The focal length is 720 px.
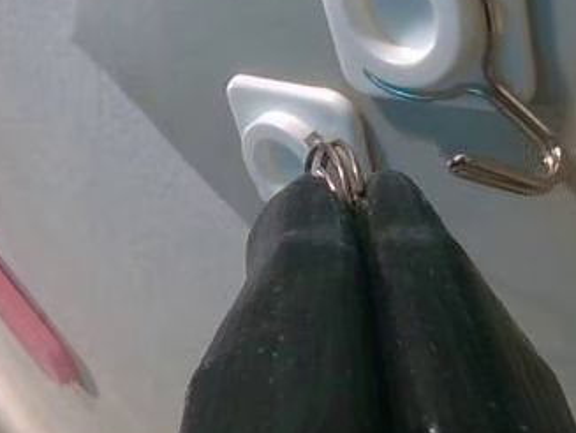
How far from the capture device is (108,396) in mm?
487

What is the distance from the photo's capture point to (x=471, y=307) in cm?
6.7

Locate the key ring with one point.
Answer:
[335, 164]

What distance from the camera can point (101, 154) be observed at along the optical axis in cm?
27.3

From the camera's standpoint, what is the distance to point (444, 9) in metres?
0.103

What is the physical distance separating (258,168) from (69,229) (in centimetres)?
21.2

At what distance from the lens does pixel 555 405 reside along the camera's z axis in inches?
2.44

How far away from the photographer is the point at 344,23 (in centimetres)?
12.0

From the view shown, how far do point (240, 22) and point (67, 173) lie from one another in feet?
0.590

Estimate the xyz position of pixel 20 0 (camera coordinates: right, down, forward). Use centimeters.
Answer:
(-9.6, -7.7, 25.1)

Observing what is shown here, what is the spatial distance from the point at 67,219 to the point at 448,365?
1.024 ft

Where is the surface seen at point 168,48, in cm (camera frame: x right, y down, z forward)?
(-3.2, -4.5, 19.0)

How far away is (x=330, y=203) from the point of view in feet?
0.283

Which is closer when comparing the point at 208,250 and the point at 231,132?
the point at 231,132

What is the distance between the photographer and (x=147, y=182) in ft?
0.836

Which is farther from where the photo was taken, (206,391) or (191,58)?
(191,58)

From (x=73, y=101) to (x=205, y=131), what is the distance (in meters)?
0.088

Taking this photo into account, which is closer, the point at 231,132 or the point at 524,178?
the point at 524,178
